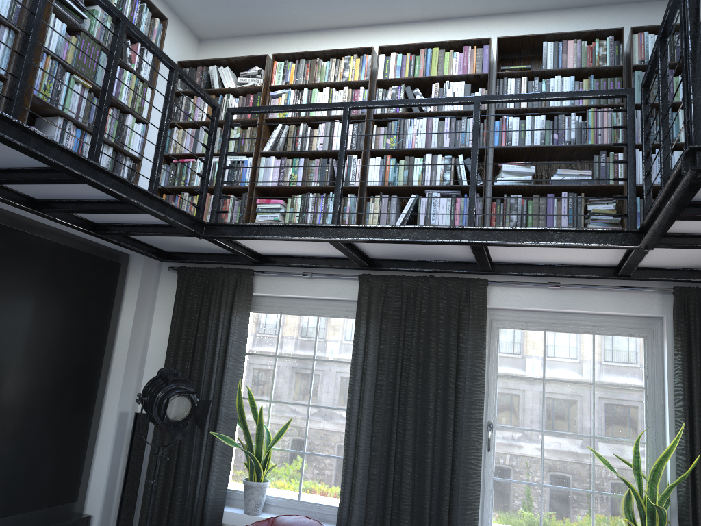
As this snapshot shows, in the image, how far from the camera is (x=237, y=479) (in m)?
4.62

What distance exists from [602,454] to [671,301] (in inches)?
43.1

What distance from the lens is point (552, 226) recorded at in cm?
402

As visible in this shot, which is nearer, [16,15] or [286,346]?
[16,15]

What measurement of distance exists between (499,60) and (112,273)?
3.39 metres

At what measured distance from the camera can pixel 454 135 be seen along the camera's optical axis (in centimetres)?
438

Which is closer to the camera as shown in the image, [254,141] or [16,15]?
[16,15]

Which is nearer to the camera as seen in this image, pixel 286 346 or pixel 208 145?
pixel 208 145

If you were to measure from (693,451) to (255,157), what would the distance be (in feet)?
11.8

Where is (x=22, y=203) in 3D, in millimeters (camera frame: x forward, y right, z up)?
(3664, -1983, 215)

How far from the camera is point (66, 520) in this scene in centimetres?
422

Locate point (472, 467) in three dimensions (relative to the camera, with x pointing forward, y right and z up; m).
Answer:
(3.95, 0.80, -1.49)

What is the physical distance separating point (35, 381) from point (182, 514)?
144cm

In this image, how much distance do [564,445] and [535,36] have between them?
9.38ft

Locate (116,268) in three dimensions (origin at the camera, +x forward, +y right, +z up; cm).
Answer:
(474, -183, -24)

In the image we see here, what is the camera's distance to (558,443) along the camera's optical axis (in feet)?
13.3

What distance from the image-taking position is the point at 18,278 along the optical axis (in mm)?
3856

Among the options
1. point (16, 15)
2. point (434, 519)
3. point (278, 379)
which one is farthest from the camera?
point (278, 379)

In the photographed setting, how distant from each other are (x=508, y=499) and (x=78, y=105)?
378 centimetres

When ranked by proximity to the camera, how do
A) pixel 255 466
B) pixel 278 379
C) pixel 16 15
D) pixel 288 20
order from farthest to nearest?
pixel 288 20 > pixel 278 379 > pixel 255 466 > pixel 16 15

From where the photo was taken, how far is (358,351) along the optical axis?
4.36 metres

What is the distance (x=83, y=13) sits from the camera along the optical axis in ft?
12.4

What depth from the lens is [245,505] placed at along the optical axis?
4361mm
